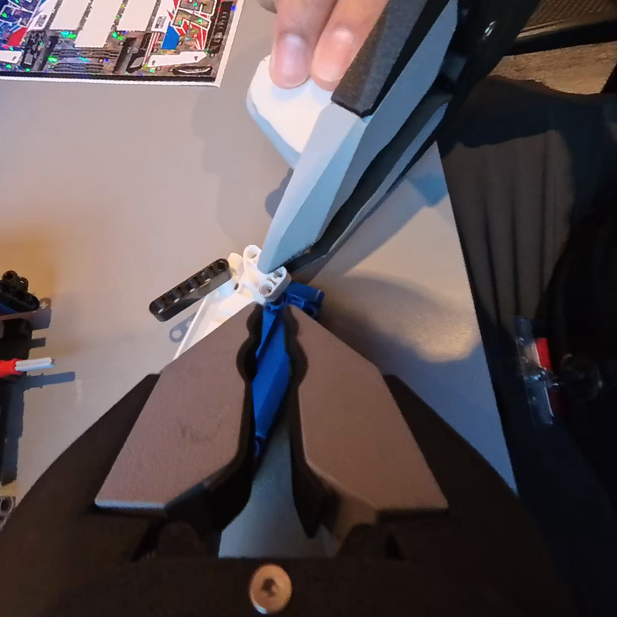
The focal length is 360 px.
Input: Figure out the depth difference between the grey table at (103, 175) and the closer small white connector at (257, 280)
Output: Around 1.9 inches.
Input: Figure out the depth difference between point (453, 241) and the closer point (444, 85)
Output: Around 1.0 inches.
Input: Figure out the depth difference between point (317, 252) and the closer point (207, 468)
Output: Around 3.6 inches.
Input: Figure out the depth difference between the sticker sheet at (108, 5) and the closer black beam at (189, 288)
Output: Around 4.5 inches.
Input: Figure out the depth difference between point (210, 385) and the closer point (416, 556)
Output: Around 1.3 inches.
